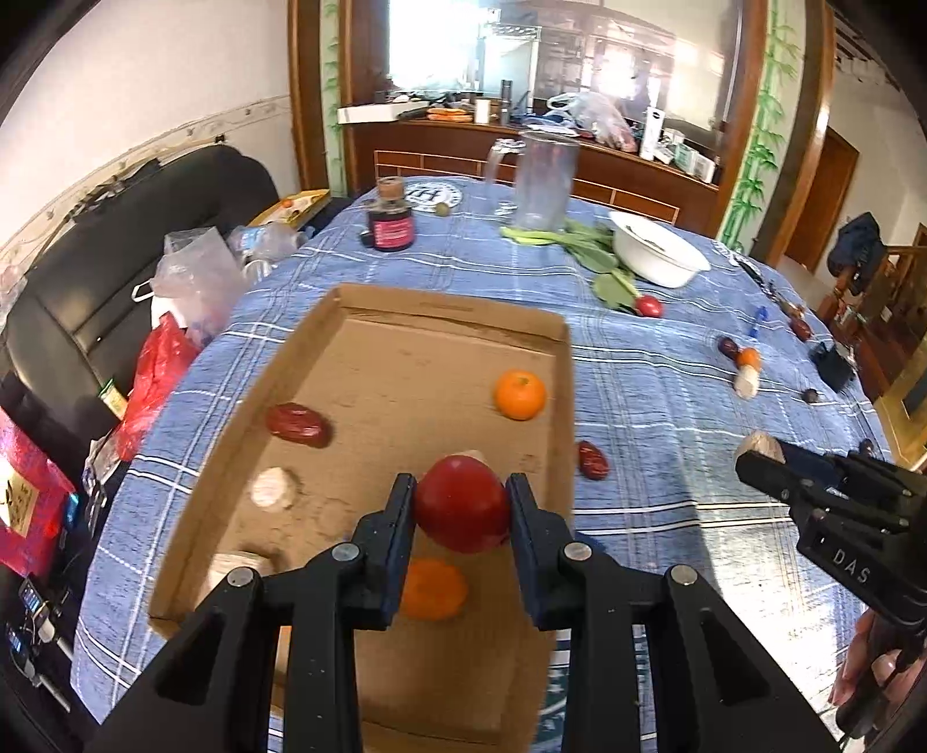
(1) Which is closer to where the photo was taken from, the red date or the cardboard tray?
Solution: the red date
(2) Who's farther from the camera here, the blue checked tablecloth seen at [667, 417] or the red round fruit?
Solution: the blue checked tablecloth
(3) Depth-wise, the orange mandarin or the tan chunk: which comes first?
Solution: the tan chunk
